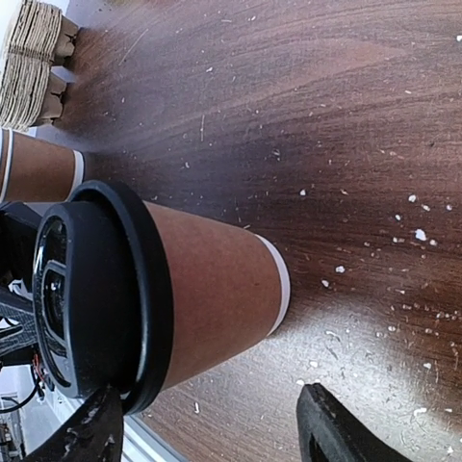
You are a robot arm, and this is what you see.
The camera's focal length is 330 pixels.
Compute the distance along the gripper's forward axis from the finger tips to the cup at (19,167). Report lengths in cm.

About 23cm

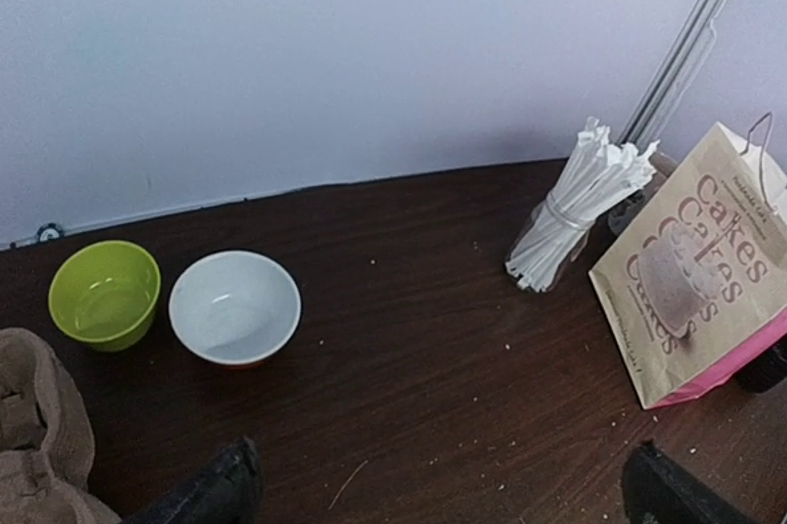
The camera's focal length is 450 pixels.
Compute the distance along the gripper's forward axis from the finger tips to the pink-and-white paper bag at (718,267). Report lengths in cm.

About 29cm

